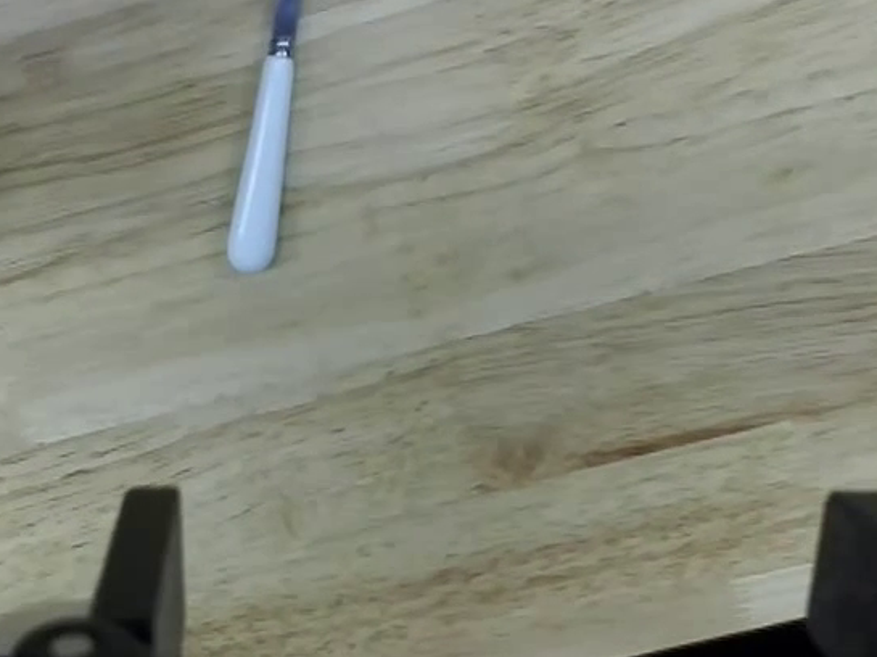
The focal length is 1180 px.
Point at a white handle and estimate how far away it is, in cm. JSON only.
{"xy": [253, 231], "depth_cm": 33.5}
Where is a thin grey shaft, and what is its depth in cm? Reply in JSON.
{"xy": [282, 37], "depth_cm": 32.1}
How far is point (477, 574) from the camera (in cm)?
37.9
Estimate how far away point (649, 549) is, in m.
0.38
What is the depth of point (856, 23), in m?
0.33
